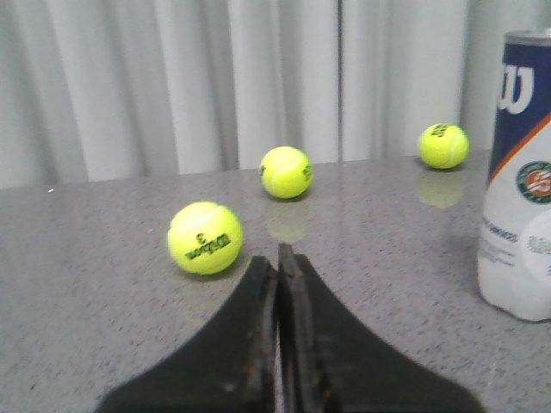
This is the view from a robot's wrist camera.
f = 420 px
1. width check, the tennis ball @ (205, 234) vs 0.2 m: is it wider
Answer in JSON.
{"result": false}
